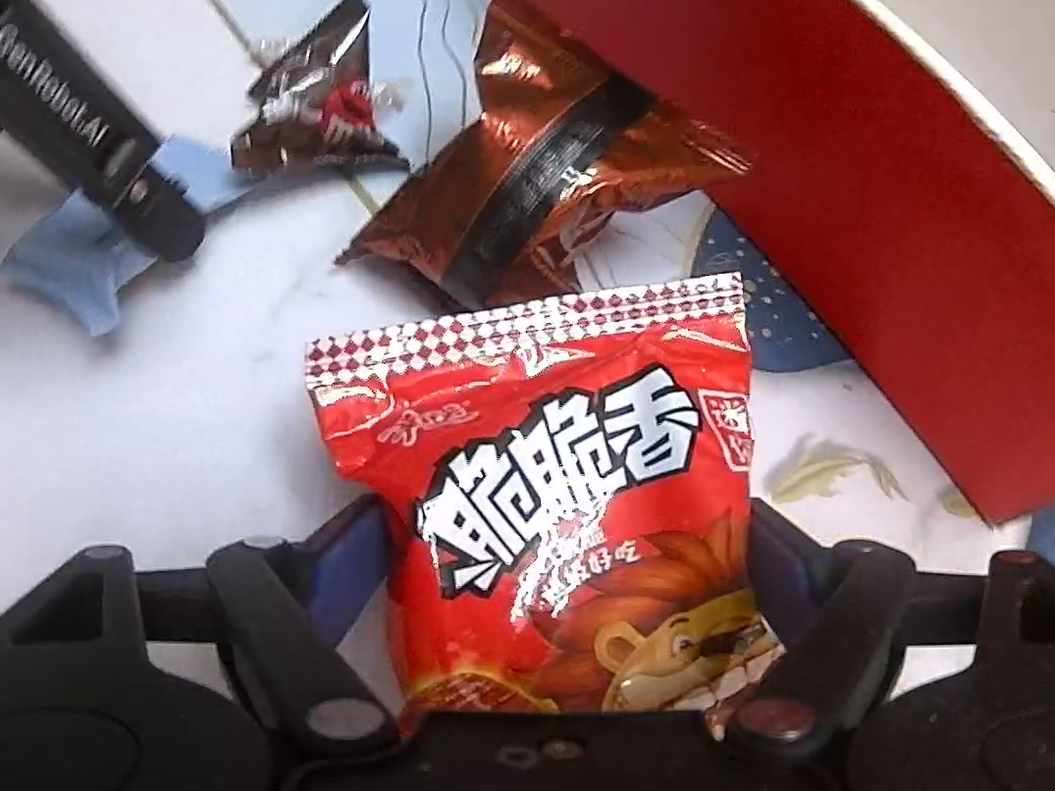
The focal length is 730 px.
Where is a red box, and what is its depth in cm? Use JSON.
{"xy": [923, 141], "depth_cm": 16.9}
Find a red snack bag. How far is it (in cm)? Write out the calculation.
Pixel: (569, 513)
Endpoints: (392, 531), (749, 484)
Span in pixels = √((749 - 392)² + (531 - 484)²) = 360 px
Actual span ≈ 6.7 cm
Depth = focal length × actual span / span in pixels = 730 × 6.7 / 360 = 13.6 cm
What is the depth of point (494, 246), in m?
0.187
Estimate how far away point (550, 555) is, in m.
0.128
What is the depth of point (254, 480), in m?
0.189
